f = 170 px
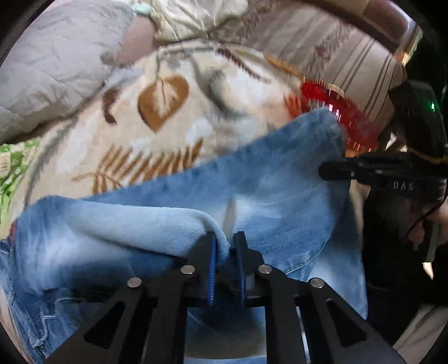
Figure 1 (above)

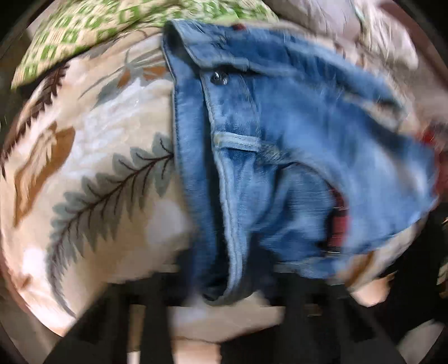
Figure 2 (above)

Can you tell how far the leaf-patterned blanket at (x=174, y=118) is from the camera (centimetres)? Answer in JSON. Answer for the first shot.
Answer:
{"value_cm": 24.2}
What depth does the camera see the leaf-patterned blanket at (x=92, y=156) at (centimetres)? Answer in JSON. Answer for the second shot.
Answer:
{"value_cm": 13.6}
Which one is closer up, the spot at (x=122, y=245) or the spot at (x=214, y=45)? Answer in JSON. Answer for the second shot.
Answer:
{"value": "spot at (x=122, y=245)"}
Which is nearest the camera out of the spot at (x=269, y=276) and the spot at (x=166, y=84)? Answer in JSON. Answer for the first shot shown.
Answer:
{"value": "spot at (x=269, y=276)"}
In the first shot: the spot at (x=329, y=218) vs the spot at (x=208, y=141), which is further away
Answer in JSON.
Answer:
{"value": "spot at (x=208, y=141)"}
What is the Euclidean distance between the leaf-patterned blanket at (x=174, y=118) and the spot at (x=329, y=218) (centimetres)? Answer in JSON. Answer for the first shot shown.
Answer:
{"value_cm": 25.1}
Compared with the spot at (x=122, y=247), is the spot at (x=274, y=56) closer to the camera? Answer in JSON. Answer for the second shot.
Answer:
{"value": false}
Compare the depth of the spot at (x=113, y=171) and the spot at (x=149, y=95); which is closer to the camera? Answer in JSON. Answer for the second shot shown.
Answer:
{"value": "spot at (x=113, y=171)"}
